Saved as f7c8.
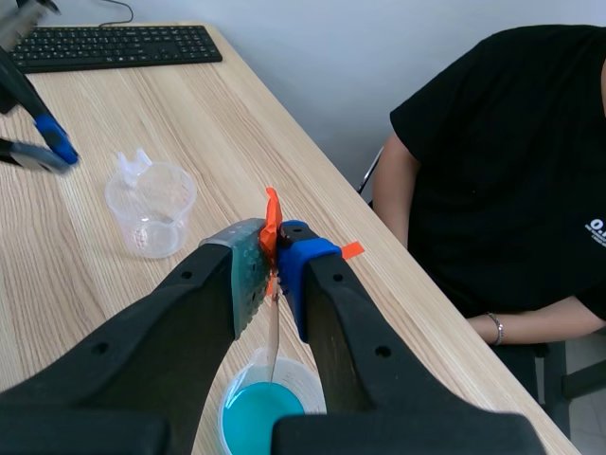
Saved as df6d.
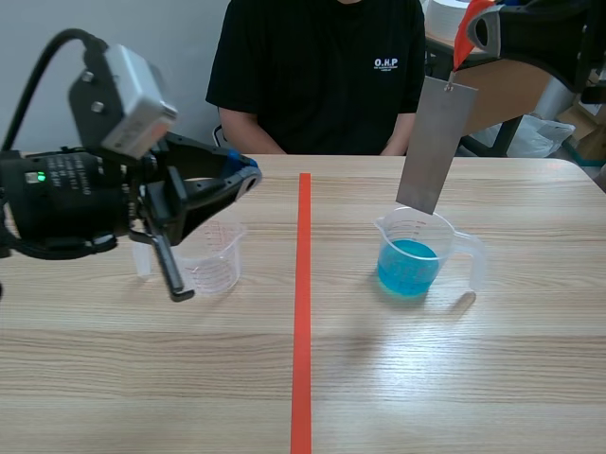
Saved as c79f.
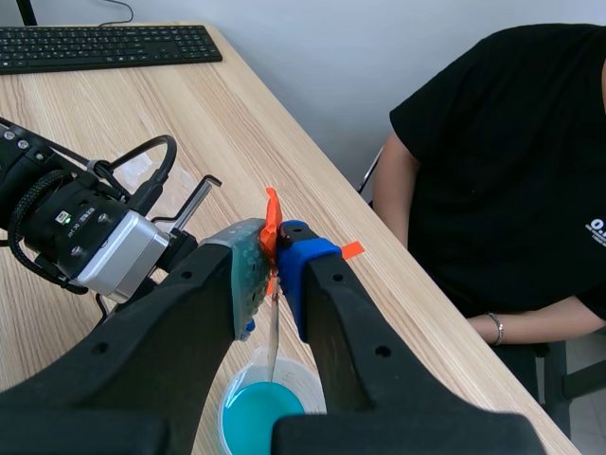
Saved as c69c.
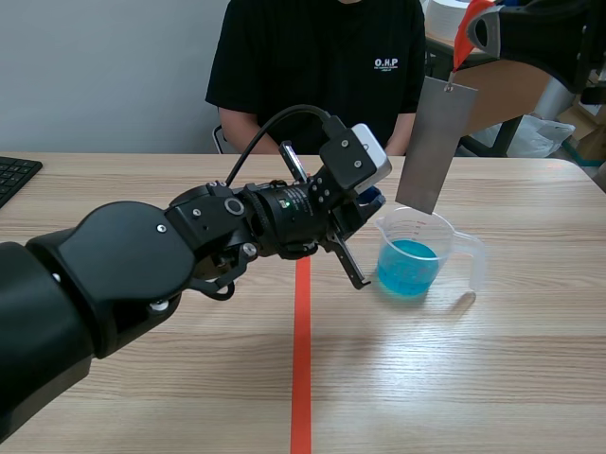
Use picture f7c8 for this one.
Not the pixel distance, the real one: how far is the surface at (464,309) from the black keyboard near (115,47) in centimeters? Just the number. 81.1
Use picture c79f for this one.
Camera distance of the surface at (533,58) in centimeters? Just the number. 55.6
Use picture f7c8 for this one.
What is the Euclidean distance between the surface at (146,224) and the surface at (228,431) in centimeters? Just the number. 22.0
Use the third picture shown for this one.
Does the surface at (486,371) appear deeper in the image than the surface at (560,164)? nope
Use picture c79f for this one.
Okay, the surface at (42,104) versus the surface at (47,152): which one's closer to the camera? surface at (47,152)
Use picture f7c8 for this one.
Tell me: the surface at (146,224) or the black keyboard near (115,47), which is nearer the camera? surface at (146,224)
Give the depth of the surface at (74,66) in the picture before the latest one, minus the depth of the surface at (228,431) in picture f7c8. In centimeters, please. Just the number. 27.7
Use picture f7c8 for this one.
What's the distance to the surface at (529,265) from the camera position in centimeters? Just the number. 61.3
